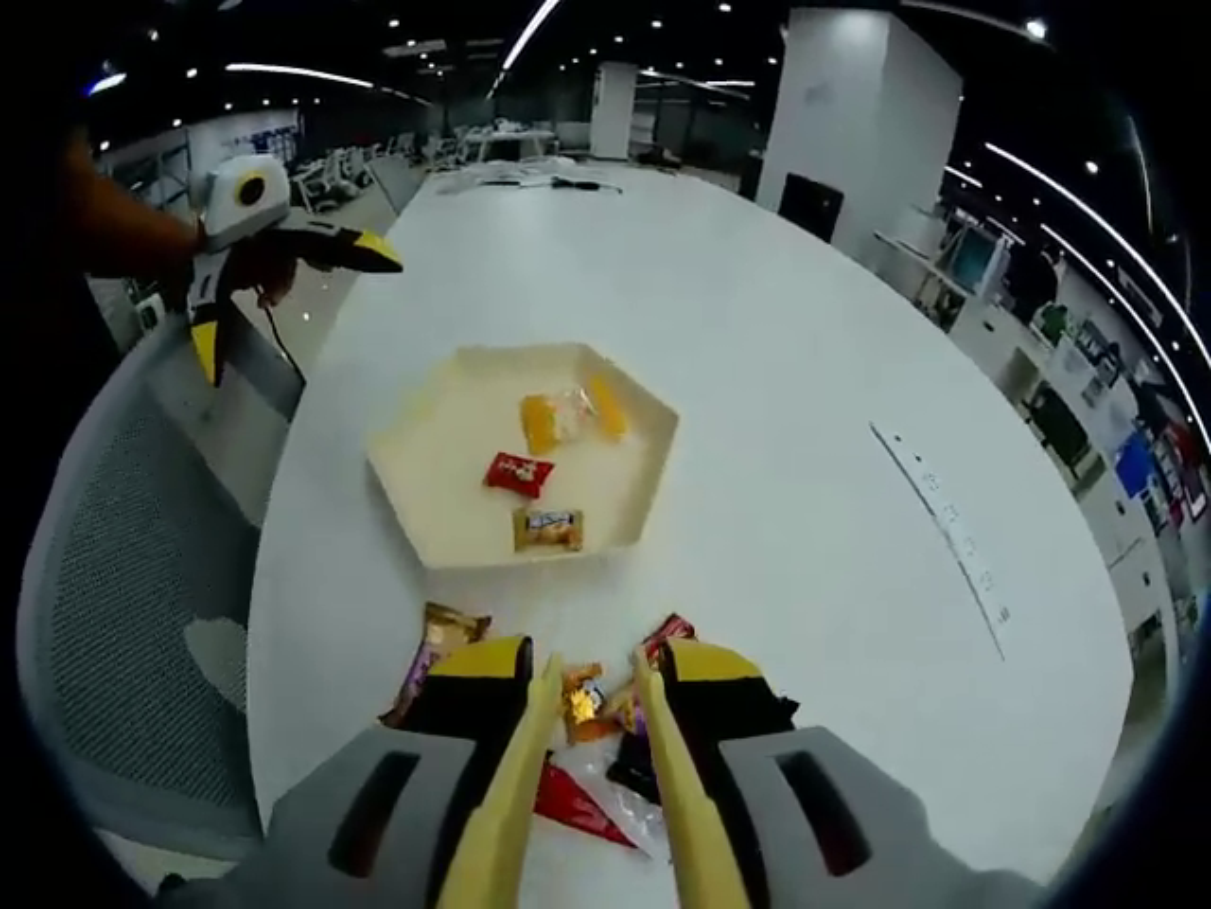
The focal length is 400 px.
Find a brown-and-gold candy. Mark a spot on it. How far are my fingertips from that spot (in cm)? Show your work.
Where the fingertips would meet: pixel (632, 629), depth ~ 12.8 cm
Brown-and-gold candy: pixel (547, 531), depth ~ 23.6 cm
Forward = object depth - fingertip depth = 23.6 - 12.8 = 10.8 cm
Right of the fingertips ~ -4.2 cm
Down from the fingertips ~ -1.6 cm
Distance = sqrt(forward**2 + right**2 + down**2) = sqrt(10.8**2 + (-4.2)**2 + (-1.6)**2) = 11.7 cm
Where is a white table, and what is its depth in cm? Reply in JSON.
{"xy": [814, 415], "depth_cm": 35.8}
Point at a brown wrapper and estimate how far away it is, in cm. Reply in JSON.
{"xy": [439, 637], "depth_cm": 18.4}
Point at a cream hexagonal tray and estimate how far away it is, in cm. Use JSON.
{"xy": [434, 540], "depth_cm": 23.1}
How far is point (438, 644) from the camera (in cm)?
18.1
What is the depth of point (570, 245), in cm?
59.3
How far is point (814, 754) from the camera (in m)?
0.051
